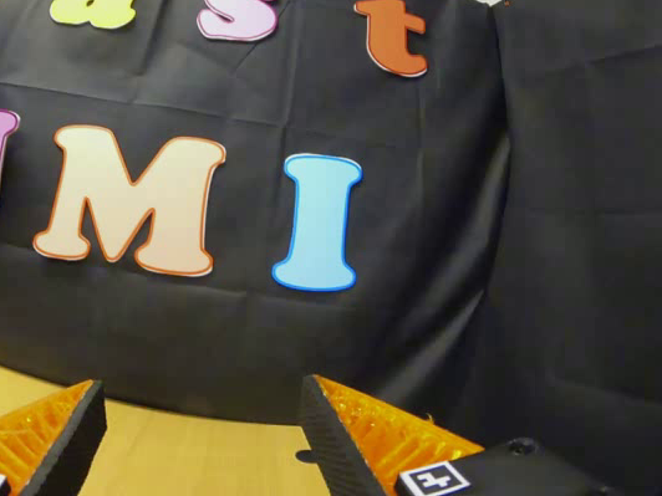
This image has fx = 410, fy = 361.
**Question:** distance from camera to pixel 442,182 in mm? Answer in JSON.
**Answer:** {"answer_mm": 950}

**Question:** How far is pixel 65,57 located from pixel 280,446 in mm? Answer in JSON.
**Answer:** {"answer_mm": 1135}

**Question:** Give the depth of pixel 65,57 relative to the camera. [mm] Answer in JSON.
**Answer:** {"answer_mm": 694}

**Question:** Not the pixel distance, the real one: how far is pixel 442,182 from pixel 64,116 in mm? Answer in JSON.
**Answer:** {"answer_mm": 914}

